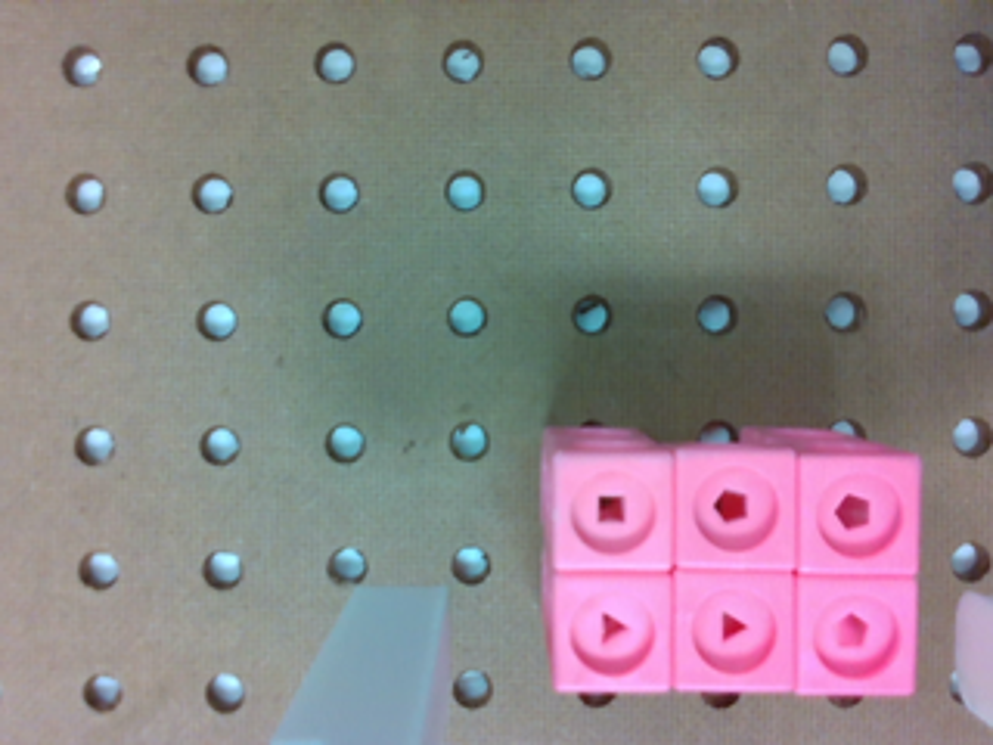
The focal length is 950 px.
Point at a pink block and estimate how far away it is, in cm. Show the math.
Location: (858, 622)
Edges: (799, 636), (916, 636)
Apparent size = 916 - 799 = 117 px
True size ≈ 1.9 cm
Distance from the camera = focal length × true size / apparent size = 950 × 1.9 / 117 = 15.4 cm
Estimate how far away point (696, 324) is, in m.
0.192
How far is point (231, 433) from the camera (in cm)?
19.4
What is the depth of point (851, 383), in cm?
19.2
